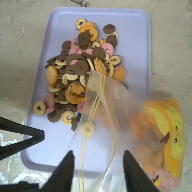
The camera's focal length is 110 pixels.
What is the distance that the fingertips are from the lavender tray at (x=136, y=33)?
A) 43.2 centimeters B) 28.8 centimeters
B)

